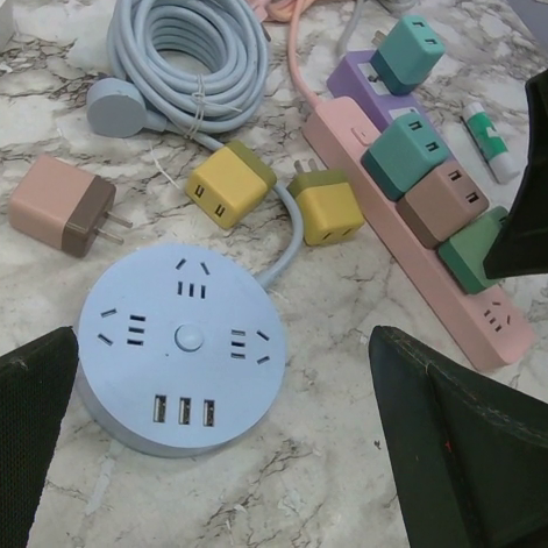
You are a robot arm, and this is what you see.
1. Along the image's horizontal, which way should someone push the green cube @ (x=463, y=251) to move it toward the brown adapter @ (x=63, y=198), right or left?
left
2. If the frame stays fixed, which way must the picture move to put the brown adapter in the centre, right or left?
right
